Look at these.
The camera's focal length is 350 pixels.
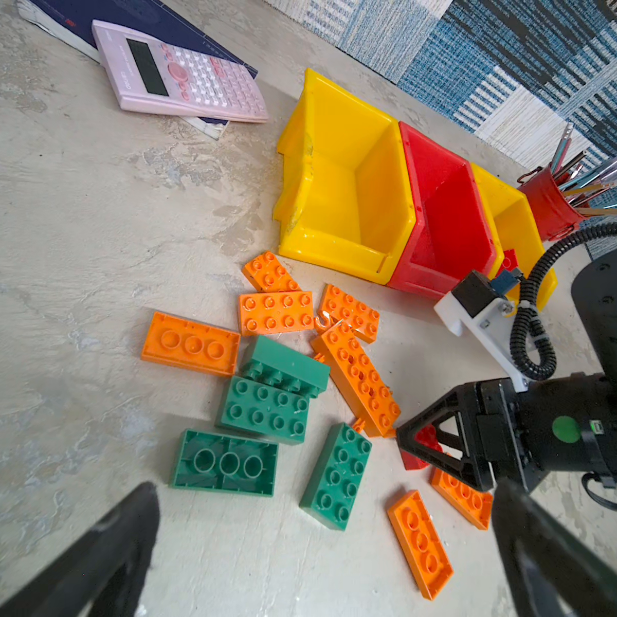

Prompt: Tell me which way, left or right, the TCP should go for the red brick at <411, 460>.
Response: Right.

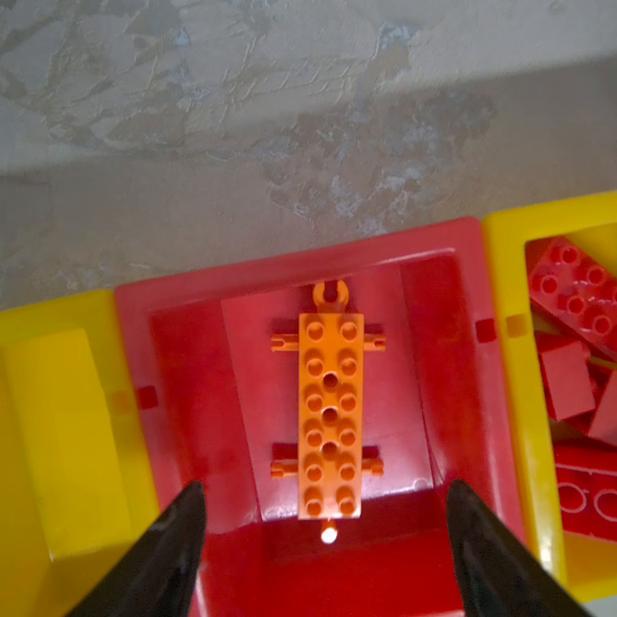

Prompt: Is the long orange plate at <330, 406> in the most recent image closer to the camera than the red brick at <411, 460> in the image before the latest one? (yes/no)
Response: Yes.

